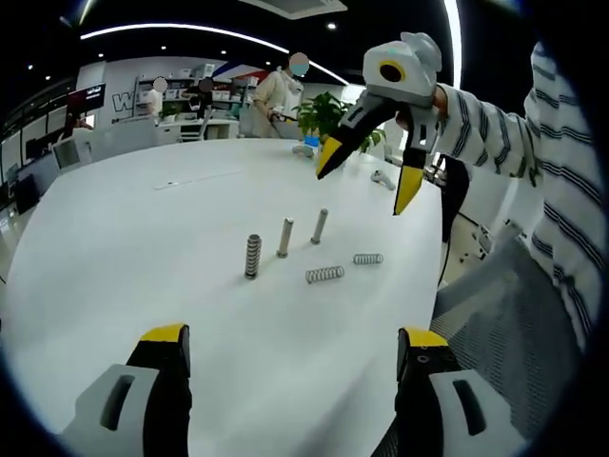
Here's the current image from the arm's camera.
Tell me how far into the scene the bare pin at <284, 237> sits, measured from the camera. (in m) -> Around 0.266 metres.
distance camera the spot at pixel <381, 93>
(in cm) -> It's 17.2 centimetres away.
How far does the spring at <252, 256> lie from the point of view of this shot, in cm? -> Somewhere near 21.8 centimetres.
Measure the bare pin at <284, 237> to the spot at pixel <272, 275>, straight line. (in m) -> Estimated: 0.053 metres.
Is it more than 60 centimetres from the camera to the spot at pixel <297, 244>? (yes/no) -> No.
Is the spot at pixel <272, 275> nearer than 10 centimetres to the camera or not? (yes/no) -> No.
